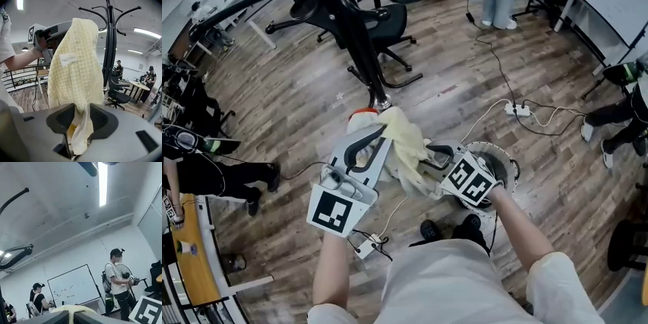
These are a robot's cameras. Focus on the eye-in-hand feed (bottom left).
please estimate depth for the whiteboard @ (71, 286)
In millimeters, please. Looks like 2127 millimeters.
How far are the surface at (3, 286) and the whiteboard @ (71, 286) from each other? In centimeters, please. Best guess: 387.2 centimeters.
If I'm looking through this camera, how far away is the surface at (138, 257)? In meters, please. Its depth is about 2.949 meters.
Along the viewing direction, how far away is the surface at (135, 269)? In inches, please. Roughly 109.5 inches.
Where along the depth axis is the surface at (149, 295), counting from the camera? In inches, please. 92.3 inches from the camera.
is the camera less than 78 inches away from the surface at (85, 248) No
